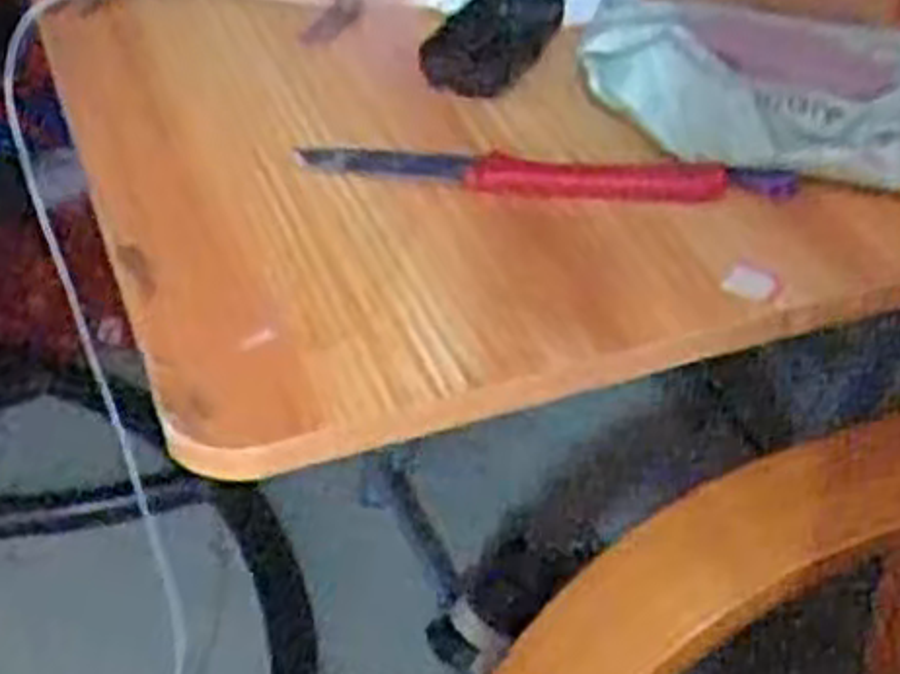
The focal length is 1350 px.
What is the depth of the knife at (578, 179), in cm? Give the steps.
Edge pixels: (303, 163), (796, 189)
Physical size across the line of sight: about 23.6 cm
Size in pixels = sqrt((796 - 303)^2 + (189 - 163)^2) = 494 px
Depth = focal length * physical size / size in pixels = 1350 * 23.6 / 494 = 64.5 cm
